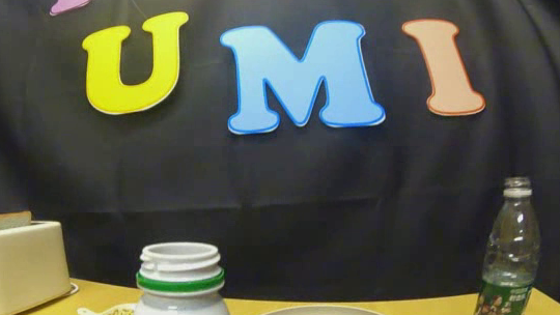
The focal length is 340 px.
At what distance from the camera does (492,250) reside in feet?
0.99

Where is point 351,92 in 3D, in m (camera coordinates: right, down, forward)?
(0.175, -0.180, 0.799)

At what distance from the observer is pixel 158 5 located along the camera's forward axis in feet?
3.01

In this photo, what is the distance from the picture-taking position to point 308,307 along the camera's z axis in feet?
1.36

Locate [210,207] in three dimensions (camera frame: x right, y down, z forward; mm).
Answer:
(-168, 139, 803)

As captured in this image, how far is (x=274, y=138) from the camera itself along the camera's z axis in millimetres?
805

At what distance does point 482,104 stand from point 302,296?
2.397 ft

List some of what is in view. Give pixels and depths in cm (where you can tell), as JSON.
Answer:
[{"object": "cream toaster", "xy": [8, 266], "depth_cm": 42.1}, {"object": "clear water bottle", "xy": [505, 277]}]

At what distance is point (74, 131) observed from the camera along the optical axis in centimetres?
89.6

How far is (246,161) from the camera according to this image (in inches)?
31.75

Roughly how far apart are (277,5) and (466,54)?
0.53 m

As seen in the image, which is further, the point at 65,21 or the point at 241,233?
the point at 65,21

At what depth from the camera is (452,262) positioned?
0.73 meters

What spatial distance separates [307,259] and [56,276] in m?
0.56

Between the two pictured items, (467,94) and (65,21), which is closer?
(467,94)

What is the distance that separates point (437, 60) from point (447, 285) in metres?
0.64

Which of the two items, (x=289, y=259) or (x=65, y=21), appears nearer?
(x=289, y=259)

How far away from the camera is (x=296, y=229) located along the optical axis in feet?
2.55
